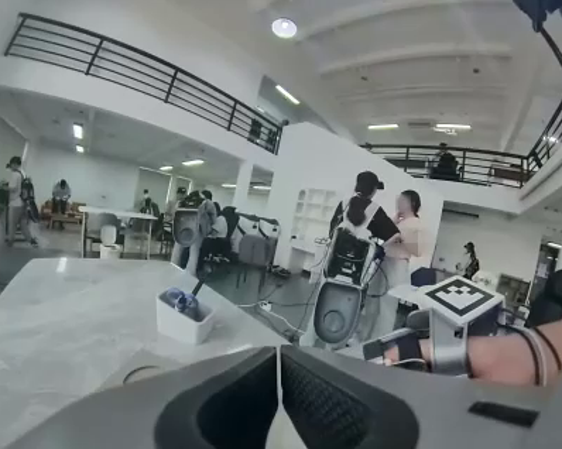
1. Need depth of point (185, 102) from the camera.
3744 mm.
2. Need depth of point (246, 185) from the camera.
4916 mm.
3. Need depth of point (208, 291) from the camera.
729 mm.
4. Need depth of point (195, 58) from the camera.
3633 mm.
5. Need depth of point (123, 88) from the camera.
2726 mm.
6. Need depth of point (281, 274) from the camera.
4018 mm.
